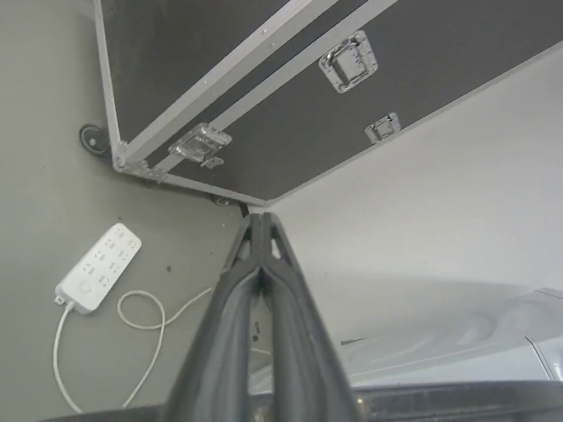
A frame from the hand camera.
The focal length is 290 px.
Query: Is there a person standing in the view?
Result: No, nobody is visible.
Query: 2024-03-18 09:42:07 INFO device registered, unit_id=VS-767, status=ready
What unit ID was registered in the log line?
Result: VS-767
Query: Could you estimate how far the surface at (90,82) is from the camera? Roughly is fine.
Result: 984 millimeters
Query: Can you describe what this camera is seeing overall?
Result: The view looks past a dark gripper toward a grey floor, with a large dark case with metal edging and latches at the top. A white power strip with a trailing cord lies at the left, and a pale wall or panel fills much of the right side.
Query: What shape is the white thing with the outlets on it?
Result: A rectangle with rounded corners
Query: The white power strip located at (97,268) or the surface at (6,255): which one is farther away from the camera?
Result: the white power strip located at (97,268)
